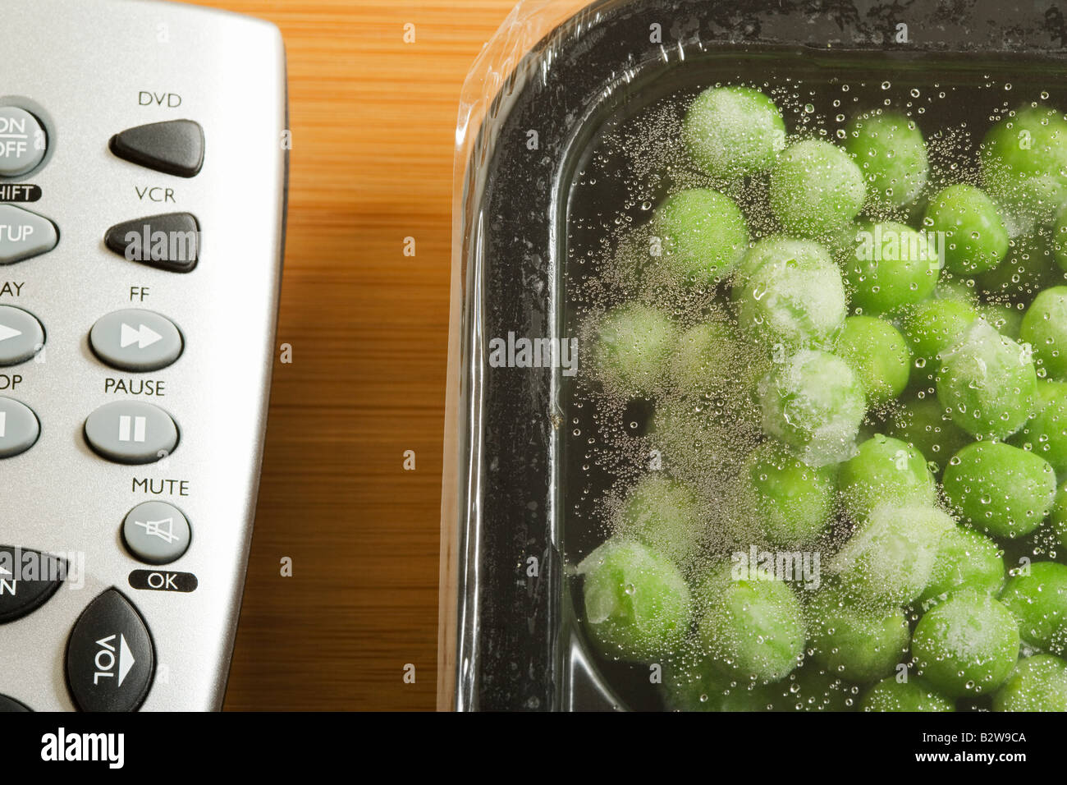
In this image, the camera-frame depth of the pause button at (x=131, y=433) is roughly 12.7cm.
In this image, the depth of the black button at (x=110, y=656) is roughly 12.4cm.
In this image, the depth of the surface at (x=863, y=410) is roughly 12.6cm.
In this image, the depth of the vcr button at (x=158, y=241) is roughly 13.1cm.
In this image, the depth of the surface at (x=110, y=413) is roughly 12.7cm.
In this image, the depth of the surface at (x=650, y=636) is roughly 12.5cm.
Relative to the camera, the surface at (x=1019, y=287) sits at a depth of 13.0cm.
